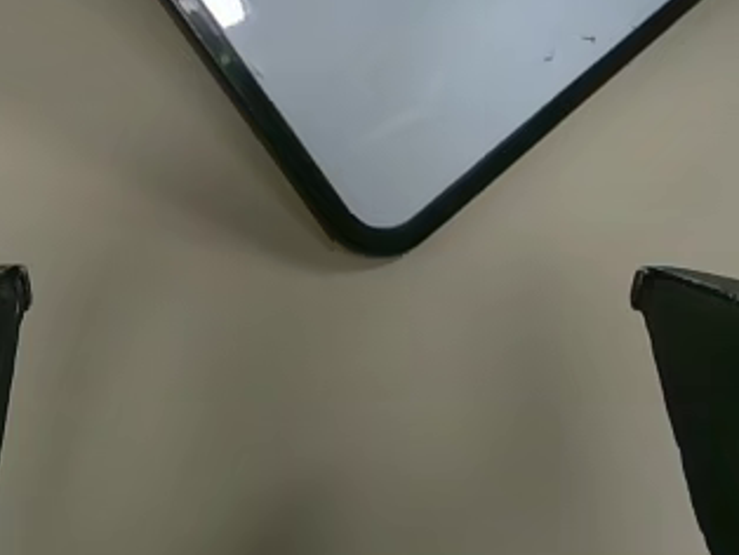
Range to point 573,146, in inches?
~7.4 in
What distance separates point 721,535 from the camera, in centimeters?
~9.2 cm
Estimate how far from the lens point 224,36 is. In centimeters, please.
~15.8 cm
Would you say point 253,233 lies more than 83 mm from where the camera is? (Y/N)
Y
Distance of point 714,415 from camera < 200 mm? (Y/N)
Y
